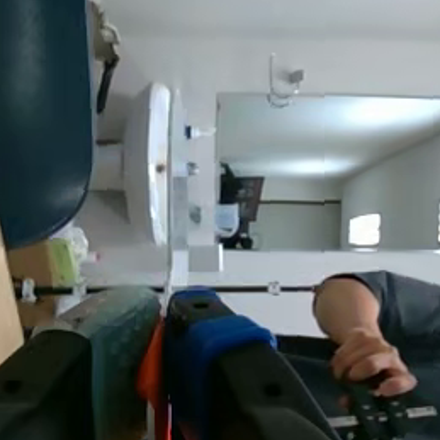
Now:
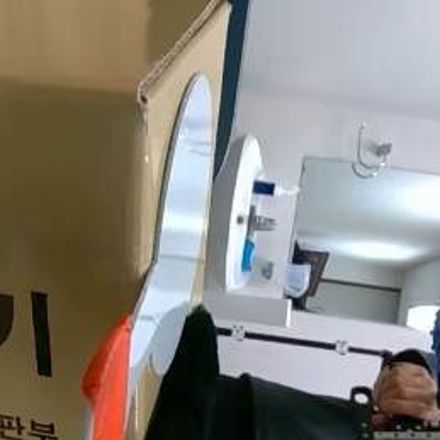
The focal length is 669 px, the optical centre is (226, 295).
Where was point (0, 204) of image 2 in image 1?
out of view
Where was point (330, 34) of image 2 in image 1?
out of view
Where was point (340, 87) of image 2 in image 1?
[243, 17]
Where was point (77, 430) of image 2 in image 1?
out of view
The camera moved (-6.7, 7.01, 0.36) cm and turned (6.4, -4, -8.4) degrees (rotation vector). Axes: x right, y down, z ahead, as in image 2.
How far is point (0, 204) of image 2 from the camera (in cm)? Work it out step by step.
In image 1: out of view, so can't triangulate
Depth by eye ≈ 11.3 cm
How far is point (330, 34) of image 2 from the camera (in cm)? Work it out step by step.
In image 1: out of view, so can't triangulate
Depth by eye ≈ 204.5 cm
